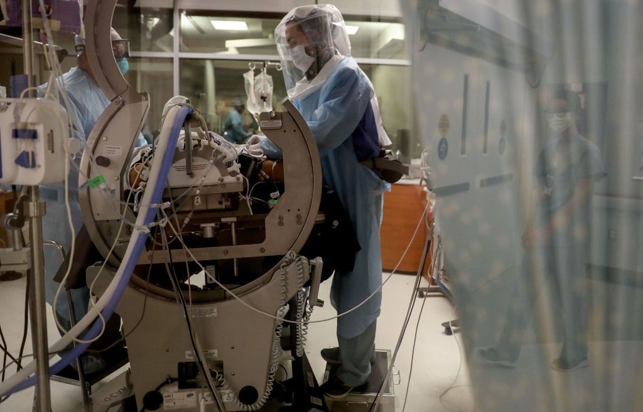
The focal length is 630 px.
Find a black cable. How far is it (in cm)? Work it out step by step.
Pixel: (186, 313)
Edges: (161, 231), (215, 400)
Size in the image = sqrt((215 - 161)^2 + (400 - 231)^2) = 177 px
Actual size: about 66.0 cm
Distance from the camera = focal length * actual size / size in the image = 630 * 66.0 / 177 = 234.9 cm
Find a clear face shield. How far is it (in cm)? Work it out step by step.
Pixel: (310, 42)
Edges: (284, 78), (334, 7)
Size in the image = sqrt((334 - 284)^2 + (78 - 7)^2) = 87 px
Actual size: about 41.4 cm
Distance from the camera = focal length * actual size / size in the image = 630 * 41.4 / 87 = 299.8 cm
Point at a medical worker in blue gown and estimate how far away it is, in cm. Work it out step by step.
Pixel: (341, 168)
Edges: (318, 7), (363, 383)
Size in the image = sqrt((363 - 318)^2 + (383 - 7)^2) = 379 px
Actual size: about 174.3 cm
Distance from the camera = focal length * actual size / size in the image = 630 * 174.3 / 379 = 289.7 cm
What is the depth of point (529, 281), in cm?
201.1
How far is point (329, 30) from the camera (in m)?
2.942
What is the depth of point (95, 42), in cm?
230.3
